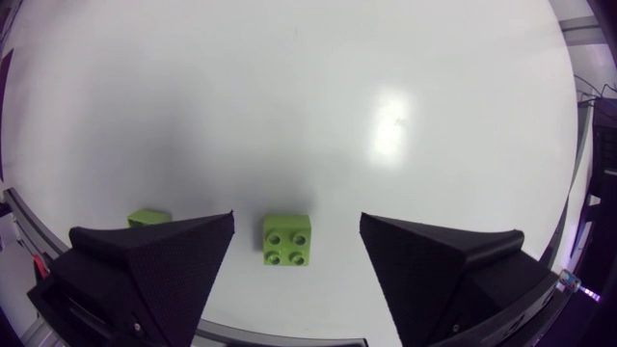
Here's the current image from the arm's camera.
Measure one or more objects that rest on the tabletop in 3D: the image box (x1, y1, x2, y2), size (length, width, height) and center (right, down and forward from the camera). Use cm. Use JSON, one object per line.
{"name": "green toy block", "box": [262, 215, 311, 266], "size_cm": [3.0, 3.0, 2.4], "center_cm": [-1.5, 4.4, 14.6]}

